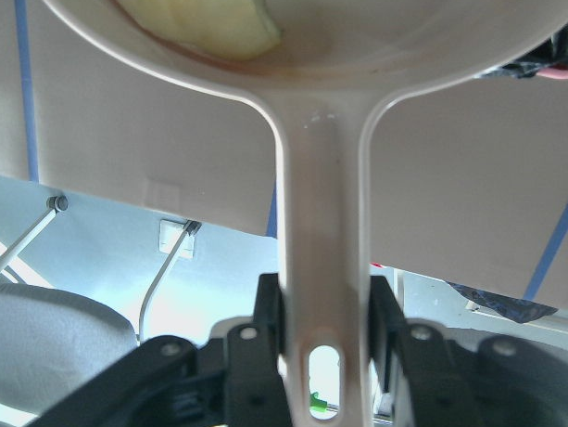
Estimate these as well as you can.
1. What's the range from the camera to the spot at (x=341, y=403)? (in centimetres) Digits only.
14.1
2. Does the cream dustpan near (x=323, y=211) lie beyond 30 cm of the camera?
No.
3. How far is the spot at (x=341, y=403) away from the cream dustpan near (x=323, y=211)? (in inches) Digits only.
2.5
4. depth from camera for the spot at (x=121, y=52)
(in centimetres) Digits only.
13.2
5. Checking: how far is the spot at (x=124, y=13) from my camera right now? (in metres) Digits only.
0.152
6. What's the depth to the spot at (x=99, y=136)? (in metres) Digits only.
0.450
